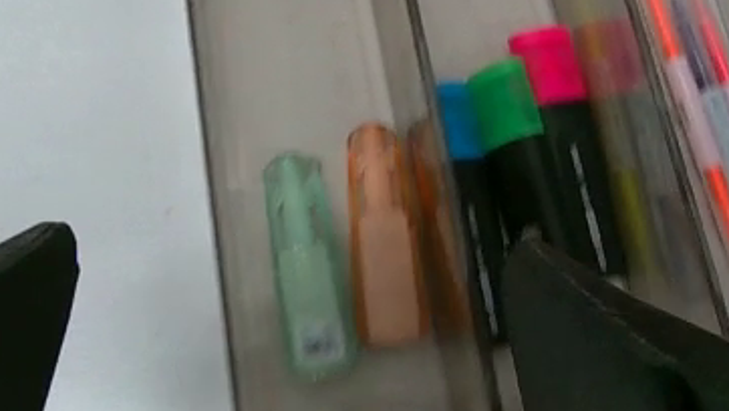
The distance from the camera to the highlighter near column 309, row 275 is 30 centimeters.
With respect to the fingers, the orange pen near column 681, row 81 is located on the right.
Projected onto the approach axis, the distance from the fingertips to the orange pen near column 681, row 81 comes to 16 centimeters.
